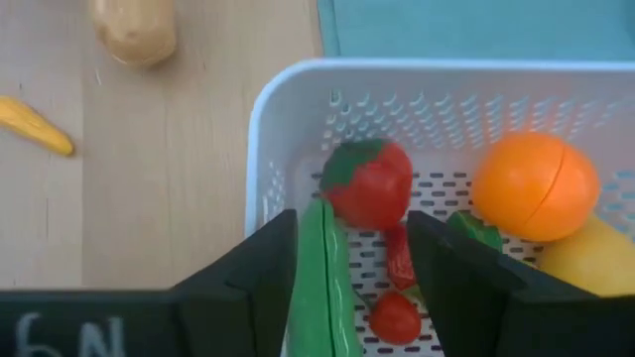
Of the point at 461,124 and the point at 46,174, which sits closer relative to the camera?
the point at 461,124

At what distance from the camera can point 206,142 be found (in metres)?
0.190

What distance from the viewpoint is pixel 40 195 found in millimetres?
178

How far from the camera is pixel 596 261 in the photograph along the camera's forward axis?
0.497 ft

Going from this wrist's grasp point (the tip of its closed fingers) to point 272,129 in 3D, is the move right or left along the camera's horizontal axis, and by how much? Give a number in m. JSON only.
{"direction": "left", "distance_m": 0.027}

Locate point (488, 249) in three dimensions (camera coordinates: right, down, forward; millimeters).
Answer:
(40, 17, 75)

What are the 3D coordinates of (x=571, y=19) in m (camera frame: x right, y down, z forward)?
(0.178, -0.110, 0.223)

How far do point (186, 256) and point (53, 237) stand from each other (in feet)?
0.238

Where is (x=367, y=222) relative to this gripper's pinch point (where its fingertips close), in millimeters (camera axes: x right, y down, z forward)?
(13, 3, 40)

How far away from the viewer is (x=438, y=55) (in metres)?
0.210

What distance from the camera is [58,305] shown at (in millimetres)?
37

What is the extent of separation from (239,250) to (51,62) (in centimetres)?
20.1

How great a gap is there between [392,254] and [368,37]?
0.138m

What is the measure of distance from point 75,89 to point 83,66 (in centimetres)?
1.5

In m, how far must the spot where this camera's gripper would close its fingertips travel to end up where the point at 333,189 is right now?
0.040

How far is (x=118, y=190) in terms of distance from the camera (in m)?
0.182

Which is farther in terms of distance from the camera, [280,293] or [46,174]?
[46,174]

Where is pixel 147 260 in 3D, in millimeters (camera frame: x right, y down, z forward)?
(-92, 46, 176)

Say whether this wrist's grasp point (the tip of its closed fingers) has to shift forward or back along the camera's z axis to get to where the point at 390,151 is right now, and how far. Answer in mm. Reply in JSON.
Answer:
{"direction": "forward", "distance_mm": 39}

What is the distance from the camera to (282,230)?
0.302 feet

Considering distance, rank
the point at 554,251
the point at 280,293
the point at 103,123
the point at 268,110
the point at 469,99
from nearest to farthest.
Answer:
the point at 280,293 < the point at 268,110 < the point at 469,99 < the point at 554,251 < the point at 103,123

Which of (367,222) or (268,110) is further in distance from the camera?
(367,222)

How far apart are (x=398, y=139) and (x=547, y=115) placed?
0.067 meters

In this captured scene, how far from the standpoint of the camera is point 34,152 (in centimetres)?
18.2

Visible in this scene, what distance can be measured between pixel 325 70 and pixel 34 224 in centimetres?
18.1

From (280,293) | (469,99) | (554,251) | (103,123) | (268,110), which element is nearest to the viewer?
(280,293)

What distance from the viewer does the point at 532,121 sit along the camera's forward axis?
15.1 cm
